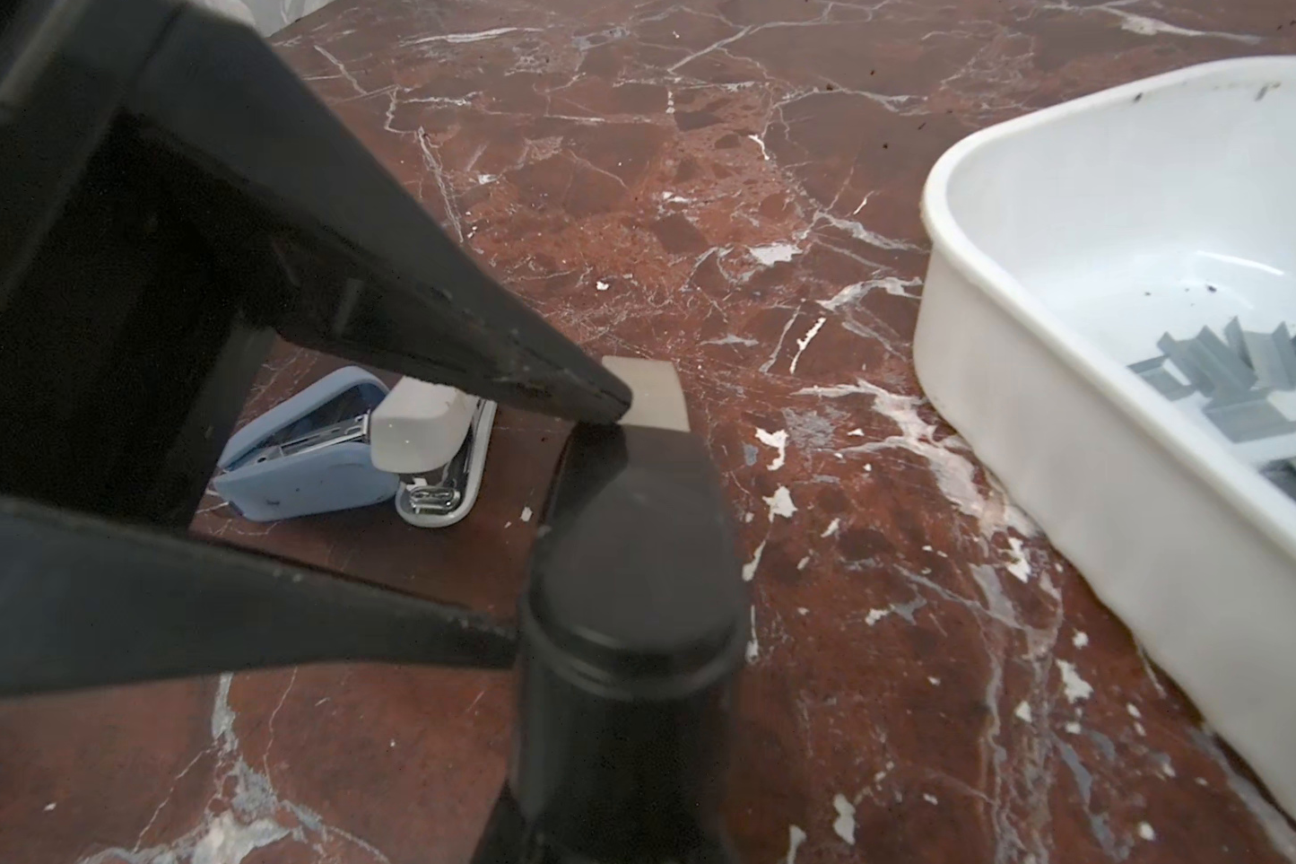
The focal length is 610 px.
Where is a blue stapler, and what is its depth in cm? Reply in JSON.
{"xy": [296, 465], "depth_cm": 19.9}
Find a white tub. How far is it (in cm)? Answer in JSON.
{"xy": [1276, 180], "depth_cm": 20.3}
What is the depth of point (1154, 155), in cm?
20.5
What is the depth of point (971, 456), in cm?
19.5
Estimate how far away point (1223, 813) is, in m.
0.132
